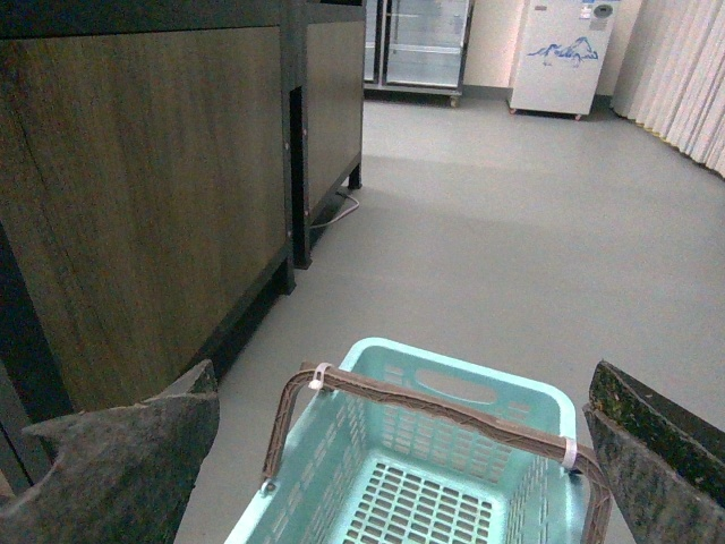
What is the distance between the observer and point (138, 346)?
1.859 ft

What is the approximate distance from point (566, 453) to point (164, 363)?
52.0cm

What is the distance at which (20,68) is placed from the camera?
14.62 inches

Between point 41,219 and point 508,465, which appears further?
point 508,465

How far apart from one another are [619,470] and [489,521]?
1.907ft

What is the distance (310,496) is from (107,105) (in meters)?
0.467

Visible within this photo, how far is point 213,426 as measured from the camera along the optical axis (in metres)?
0.098

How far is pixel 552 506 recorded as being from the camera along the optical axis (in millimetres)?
423

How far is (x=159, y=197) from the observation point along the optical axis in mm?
570

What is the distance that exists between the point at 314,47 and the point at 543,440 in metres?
0.974

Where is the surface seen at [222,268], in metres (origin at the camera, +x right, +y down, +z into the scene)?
(-0.236, -0.017, 0.766)

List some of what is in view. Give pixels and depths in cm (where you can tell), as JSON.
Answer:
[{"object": "white freezer", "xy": [560, 57]}, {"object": "dark wooden cabinet", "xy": [147, 192], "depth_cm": 54.7}]

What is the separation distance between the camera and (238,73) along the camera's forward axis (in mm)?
715

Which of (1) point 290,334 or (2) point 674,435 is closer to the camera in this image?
(2) point 674,435

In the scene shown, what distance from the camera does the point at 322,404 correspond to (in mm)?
490

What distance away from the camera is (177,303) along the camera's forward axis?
0.640 meters

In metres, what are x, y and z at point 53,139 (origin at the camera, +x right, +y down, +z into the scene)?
(-0.282, -0.126, 0.410)

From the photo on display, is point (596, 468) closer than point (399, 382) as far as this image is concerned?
Yes
